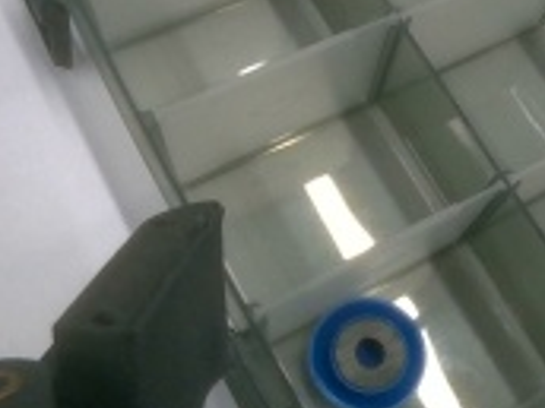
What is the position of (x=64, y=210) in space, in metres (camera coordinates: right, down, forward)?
(-0.054, 0.002, 0.190)

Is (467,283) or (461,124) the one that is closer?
(461,124)

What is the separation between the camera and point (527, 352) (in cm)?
17.7

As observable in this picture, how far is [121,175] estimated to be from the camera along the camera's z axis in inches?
7.66

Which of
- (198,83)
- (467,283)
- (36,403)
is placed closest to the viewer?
(36,403)

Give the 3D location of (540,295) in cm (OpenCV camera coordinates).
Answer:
(6.5, 2.2, 16.1)

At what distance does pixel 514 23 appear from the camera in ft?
0.664

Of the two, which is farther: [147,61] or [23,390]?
[147,61]

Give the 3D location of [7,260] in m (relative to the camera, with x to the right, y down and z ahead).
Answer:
(-0.067, 0.015, 0.185)

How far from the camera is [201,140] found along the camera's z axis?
0.172 meters

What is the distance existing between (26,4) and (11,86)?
2.4 centimetres

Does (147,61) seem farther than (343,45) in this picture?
Yes

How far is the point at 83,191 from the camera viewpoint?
19.3cm

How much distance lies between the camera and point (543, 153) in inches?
7.86

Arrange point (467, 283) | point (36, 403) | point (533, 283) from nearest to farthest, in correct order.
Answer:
point (36, 403) → point (533, 283) → point (467, 283)

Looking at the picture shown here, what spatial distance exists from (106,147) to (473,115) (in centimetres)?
10.7

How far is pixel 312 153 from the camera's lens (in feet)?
0.646

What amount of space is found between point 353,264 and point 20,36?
0.411 ft

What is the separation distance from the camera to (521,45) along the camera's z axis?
0.695 feet

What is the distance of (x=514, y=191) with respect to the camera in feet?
0.497

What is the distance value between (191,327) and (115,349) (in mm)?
17

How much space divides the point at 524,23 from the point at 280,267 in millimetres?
107

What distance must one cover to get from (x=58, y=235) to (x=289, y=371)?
0.230 feet
